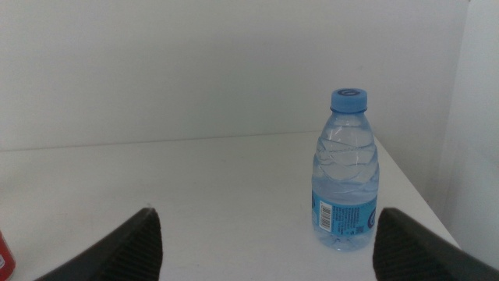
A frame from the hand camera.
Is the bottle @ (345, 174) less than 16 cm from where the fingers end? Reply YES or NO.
NO
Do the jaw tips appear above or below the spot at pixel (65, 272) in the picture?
above
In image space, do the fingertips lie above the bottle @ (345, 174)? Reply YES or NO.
NO
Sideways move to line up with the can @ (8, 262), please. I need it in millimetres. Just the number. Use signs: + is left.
248
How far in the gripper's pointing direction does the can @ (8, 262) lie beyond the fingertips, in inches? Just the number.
7
